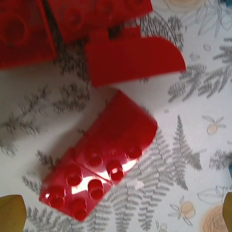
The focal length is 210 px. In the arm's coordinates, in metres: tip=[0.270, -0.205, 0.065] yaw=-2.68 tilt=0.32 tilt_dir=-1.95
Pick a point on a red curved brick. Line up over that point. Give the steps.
Red curved brick: at (102, 164)
Where the gripper would land: (111, 175)
Gap right in the picture ≈ -0.005 m
Gap up in the picture ≈ 0.006 m
Picture right, in the arm's axes = (cos(yaw), sin(yaw)) = (cos(-2.68), sin(-2.68)) = (-0.895, -0.445)
Picture up, in the arm's axes = (-sin(yaw), cos(yaw)) = (0.445, -0.895)
Move = gap right × picture right + gap up × picture up = -0.005 × (-0.895, -0.445) + 0.006 × (0.445, -0.895) = (0.007, -0.003) m
New position = tip + move = (0.270, -0.205) + (0.007, -0.003) = (0.277, -0.208) m
Length of the move = √(0.007² + (-0.003)²) = 0.008 m
Lined up before moving (within 0.02 m)? 0.008 < 0.02, so yes
